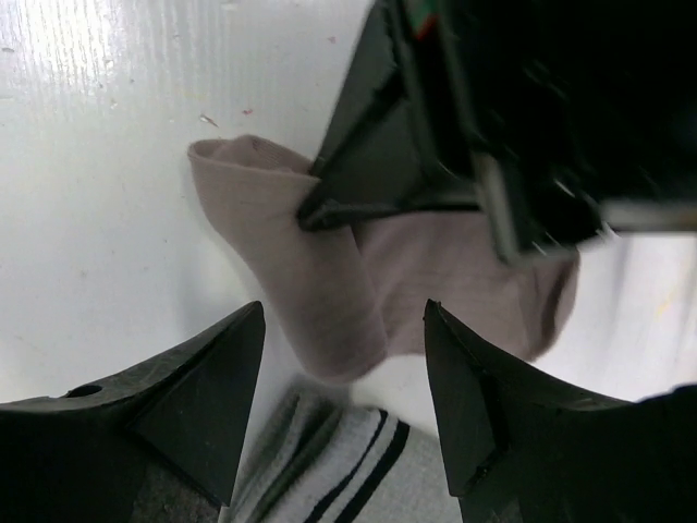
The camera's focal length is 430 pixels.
1. The spot at [359, 19] nearer to the lens than the spot at [365, 445]? Answer yes or no.
Yes
2. i need the depth for the spot at [50, 333]
Tell me briefly.
Roughly 159 mm.
3. Give me the depth of the spot at [174, 317]. Tell me briefly.
173 mm.
